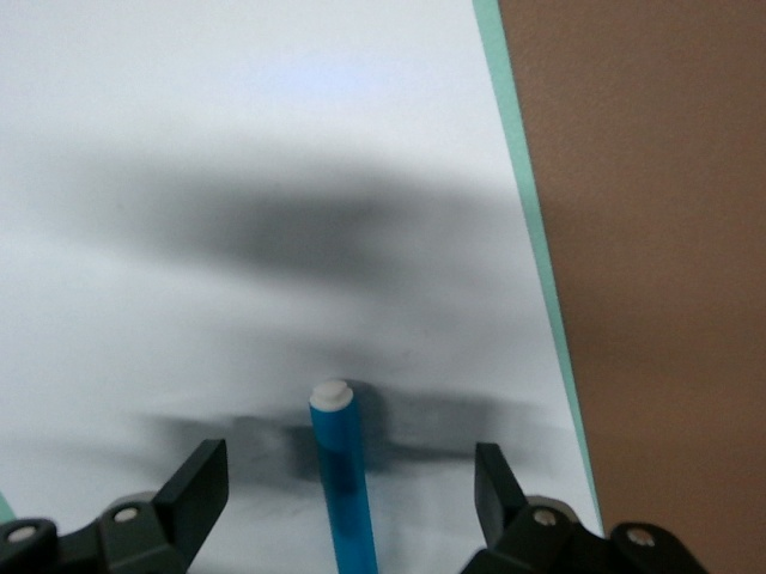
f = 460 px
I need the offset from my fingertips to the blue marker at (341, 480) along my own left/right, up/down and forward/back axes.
Left 0.5 cm, down 0.8 cm, back 0.1 cm.
